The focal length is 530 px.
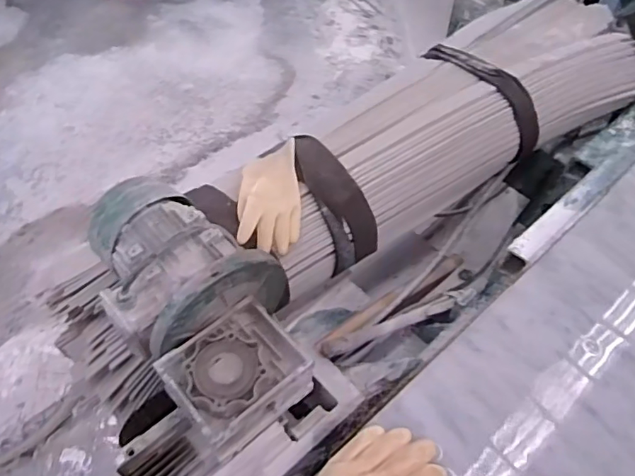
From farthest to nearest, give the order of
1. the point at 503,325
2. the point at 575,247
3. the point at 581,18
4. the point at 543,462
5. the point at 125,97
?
the point at 125,97 → the point at 581,18 → the point at 575,247 → the point at 503,325 → the point at 543,462

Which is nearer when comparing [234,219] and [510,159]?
[234,219]

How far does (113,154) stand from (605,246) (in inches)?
66.71

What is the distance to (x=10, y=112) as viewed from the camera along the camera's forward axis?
6.750 feet

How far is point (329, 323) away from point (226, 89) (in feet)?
4.944

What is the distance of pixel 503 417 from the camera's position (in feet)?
2.035

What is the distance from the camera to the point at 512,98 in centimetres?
99.3

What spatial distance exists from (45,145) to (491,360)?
1.897 metres

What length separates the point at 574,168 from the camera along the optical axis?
1.032m

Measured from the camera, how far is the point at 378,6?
250.3 centimetres

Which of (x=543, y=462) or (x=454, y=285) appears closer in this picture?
(x=543, y=462)

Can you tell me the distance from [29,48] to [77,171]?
757mm

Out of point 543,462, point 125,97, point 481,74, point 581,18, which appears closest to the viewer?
point 543,462

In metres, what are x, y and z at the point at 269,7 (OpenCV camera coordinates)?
(-0.230, -1.091, 2.536)

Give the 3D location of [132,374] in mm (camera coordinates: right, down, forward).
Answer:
(-304, 224, 845)

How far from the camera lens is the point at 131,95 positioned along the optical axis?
2.163 m

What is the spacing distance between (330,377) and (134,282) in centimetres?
28.3

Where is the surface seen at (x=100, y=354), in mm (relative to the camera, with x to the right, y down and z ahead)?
(-355, 191, 846)

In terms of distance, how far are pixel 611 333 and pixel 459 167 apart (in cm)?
43.0

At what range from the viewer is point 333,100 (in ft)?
7.038

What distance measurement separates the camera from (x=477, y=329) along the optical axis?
691 millimetres

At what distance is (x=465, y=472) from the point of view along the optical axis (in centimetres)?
58.3

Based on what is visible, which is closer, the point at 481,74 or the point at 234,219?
the point at 234,219
